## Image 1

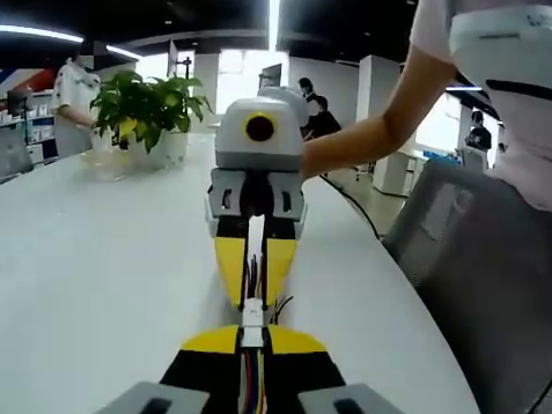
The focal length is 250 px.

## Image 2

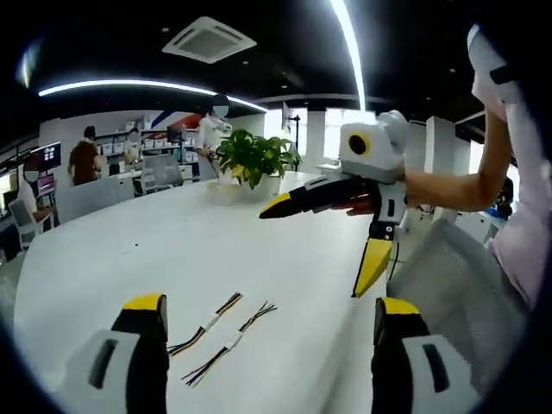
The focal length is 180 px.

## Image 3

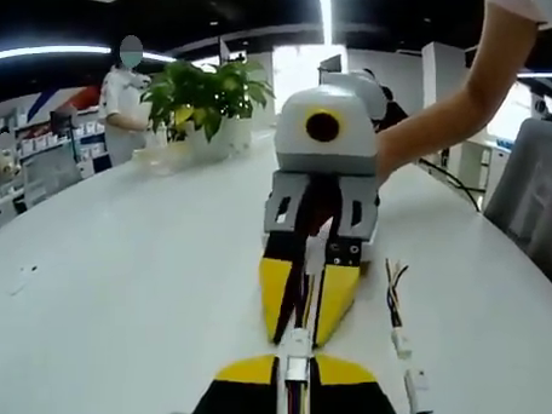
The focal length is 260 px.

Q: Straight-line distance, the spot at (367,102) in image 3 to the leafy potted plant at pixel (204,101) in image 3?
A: It's about 53.3 cm.
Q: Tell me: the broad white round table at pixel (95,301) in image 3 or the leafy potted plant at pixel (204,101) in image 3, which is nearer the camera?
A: That would be the broad white round table.
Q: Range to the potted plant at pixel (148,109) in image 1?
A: It's 57.6 cm away.
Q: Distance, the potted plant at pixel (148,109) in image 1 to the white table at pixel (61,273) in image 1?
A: They're about 52.1 cm apart.
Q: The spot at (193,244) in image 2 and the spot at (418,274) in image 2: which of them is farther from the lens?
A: The spot at (193,244) in image 2 is deeper.
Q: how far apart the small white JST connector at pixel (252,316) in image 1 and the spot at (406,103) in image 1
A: Close to 40.0 cm.
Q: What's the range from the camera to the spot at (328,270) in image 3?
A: Its depth is about 14.8 cm.
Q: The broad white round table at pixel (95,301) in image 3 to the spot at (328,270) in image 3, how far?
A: The distance is about 19.5 cm.
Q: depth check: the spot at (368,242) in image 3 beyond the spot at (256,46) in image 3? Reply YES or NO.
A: NO
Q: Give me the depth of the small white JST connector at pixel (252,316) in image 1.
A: 12.4 cm or so.
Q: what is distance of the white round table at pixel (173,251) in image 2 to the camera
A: Depth: 39.7 cm.
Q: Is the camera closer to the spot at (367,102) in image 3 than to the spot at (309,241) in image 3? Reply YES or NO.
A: YES
